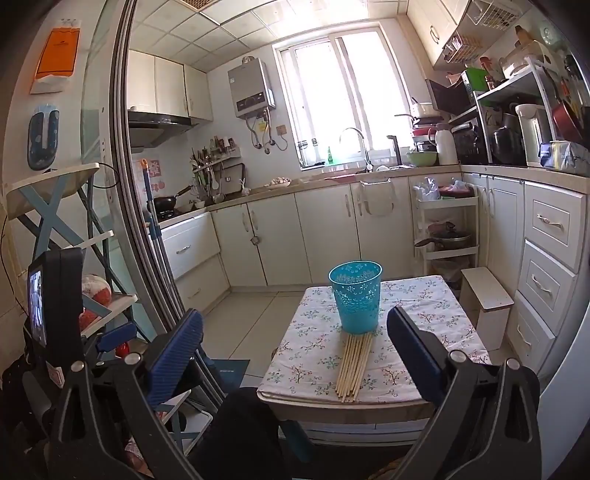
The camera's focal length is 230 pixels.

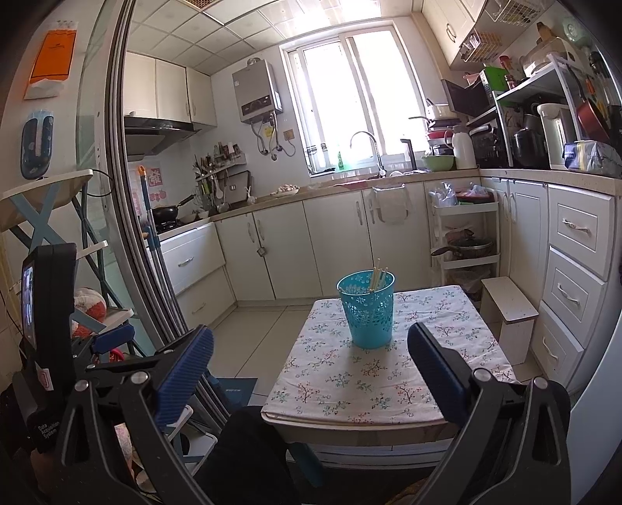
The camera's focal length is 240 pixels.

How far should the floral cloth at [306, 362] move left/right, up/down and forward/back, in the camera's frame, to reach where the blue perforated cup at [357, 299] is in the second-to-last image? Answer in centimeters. right: 11.6; up: 14.6; forward: 1.9
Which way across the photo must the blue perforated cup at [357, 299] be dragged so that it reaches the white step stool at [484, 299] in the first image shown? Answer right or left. right
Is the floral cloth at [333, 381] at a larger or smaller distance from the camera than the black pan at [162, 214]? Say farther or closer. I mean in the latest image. closer
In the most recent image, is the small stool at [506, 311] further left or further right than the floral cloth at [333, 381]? right
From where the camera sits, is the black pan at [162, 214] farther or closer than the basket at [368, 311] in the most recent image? farther
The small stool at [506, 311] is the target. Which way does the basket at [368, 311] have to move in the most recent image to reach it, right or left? right
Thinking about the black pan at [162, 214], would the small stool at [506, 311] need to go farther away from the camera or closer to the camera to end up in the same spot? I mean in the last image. farther
